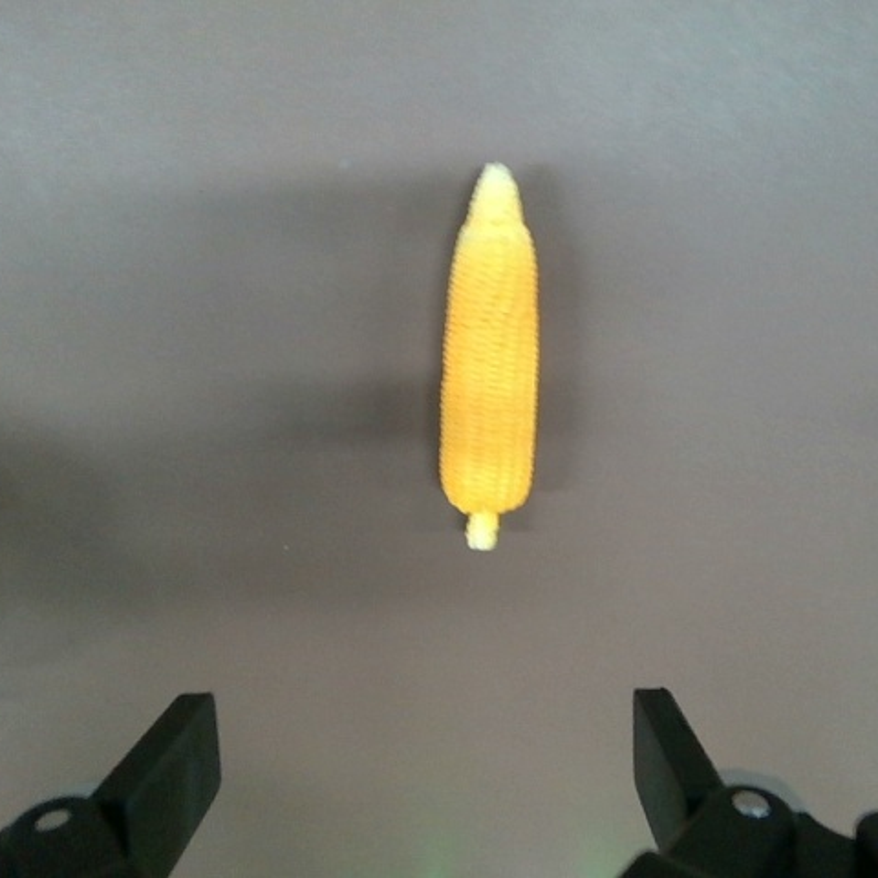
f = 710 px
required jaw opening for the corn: 4.8cm
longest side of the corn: 20.6cm
